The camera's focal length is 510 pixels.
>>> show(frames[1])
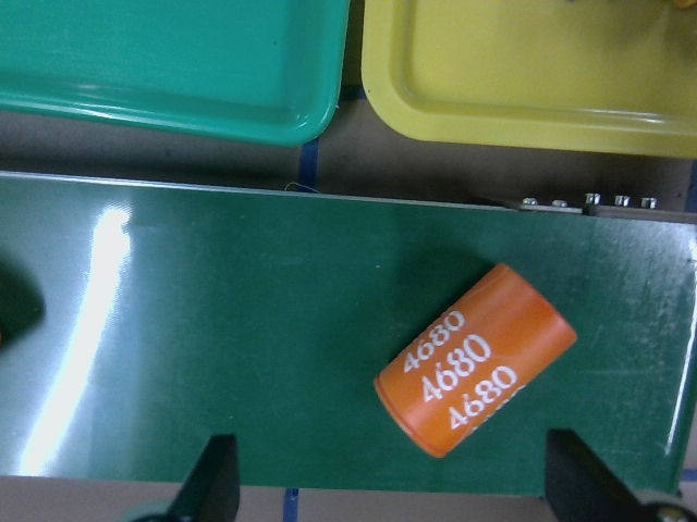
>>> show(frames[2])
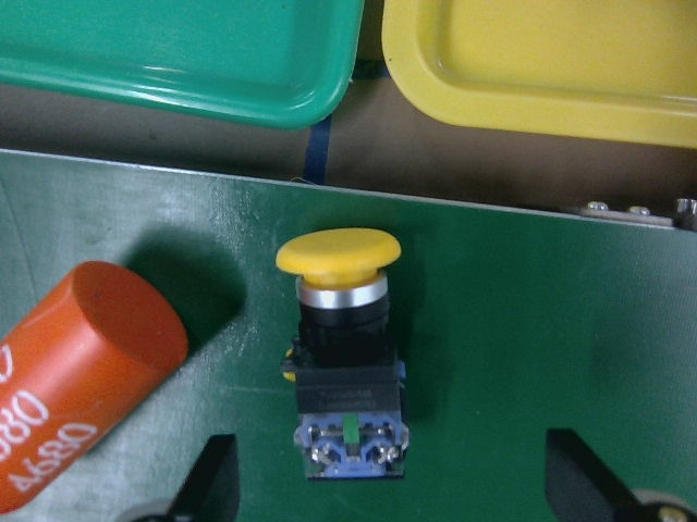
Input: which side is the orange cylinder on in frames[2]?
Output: left
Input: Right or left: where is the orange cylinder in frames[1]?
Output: right
